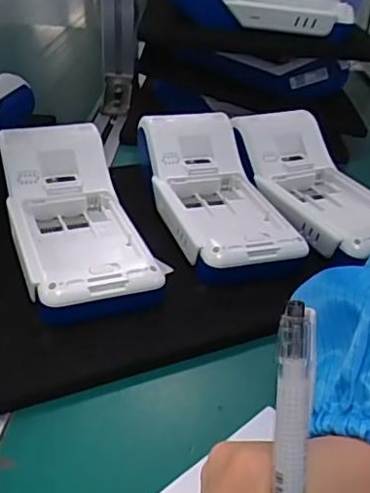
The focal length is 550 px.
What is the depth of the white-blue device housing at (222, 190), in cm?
42.7
